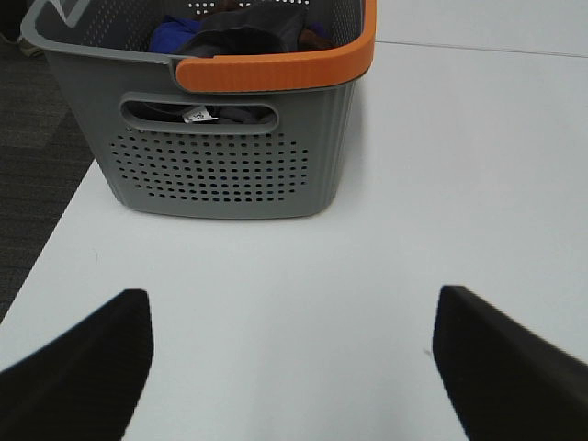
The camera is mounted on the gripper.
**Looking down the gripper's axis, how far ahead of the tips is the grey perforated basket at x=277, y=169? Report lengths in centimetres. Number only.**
28.1

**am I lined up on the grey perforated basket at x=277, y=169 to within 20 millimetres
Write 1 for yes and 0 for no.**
0

